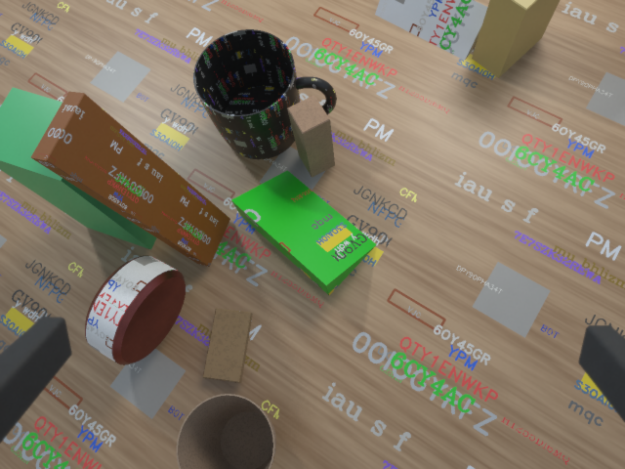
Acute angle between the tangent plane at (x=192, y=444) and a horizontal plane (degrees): 82°
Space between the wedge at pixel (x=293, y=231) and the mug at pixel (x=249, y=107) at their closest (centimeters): 1.9 centimeters
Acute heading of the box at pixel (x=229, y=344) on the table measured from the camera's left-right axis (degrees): 83°
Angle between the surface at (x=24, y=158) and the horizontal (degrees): 0°
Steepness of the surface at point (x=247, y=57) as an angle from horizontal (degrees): 88°
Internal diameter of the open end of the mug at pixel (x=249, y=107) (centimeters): 8.4 centimeters
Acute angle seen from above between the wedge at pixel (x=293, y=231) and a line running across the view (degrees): 43°
